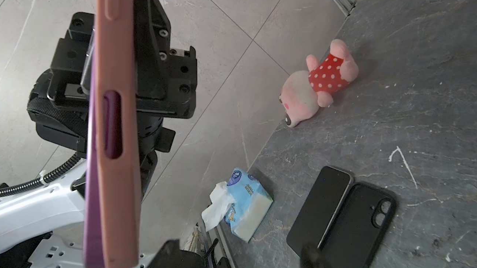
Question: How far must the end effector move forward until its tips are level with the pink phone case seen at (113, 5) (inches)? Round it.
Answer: About 1 in

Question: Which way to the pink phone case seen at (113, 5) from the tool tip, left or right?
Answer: Left

